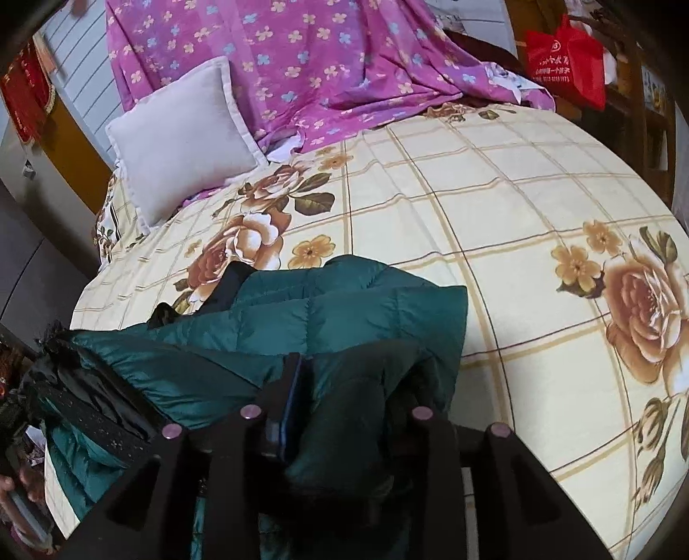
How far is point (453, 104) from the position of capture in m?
0.479

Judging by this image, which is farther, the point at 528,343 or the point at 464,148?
the point at 464,148

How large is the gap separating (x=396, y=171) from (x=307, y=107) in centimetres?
53.0

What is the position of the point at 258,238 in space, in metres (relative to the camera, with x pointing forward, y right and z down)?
(0.343, -0.101, -0.075)

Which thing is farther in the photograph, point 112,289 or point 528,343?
point 112,289

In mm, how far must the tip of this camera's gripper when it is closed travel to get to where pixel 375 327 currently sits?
28

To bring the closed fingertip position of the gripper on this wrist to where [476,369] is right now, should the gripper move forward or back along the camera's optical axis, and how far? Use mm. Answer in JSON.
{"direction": "forward", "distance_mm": 28}

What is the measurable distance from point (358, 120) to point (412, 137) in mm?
290

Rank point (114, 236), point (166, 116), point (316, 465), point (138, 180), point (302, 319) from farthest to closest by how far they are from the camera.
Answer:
point (114, 236), point (138, 180), point (166, 116), point (302, 319), point (316, 465)

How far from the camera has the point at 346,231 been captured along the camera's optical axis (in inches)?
11.23

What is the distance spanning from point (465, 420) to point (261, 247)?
11.65 inches

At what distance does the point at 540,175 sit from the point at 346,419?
14.06 inches

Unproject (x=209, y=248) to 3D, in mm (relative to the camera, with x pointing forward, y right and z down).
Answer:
(384, -197, -72)

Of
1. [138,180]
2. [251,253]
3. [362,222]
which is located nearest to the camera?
[362,222]

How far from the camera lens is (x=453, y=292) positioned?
146 millimetres

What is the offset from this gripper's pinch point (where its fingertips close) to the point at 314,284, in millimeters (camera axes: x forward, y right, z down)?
(77, -16, -44)

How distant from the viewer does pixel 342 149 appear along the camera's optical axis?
0.426 metres

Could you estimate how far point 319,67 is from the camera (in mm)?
548

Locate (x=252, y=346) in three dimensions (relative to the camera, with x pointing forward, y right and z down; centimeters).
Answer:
(15.3, -4.9, 3.2)

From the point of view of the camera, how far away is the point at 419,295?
0.139 meters

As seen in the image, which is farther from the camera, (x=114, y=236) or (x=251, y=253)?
(x=114, y=236)

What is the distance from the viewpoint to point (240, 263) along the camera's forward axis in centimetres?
26.3

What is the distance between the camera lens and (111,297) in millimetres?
485

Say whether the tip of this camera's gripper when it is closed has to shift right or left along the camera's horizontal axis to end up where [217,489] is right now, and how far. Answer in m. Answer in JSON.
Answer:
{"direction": "left", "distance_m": 0.027}

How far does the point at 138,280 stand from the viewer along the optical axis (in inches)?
17.34

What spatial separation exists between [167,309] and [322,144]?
0.501 meters

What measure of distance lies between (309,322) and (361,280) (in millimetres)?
61
